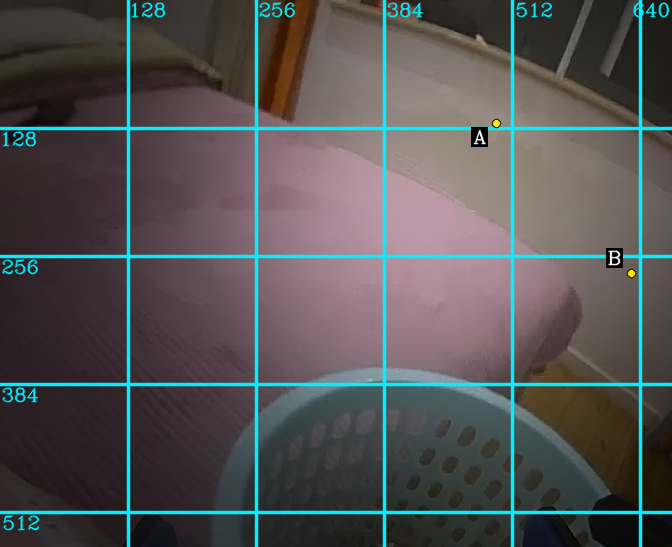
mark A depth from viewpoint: 1.77 meters.
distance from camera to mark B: 1.58 meters.
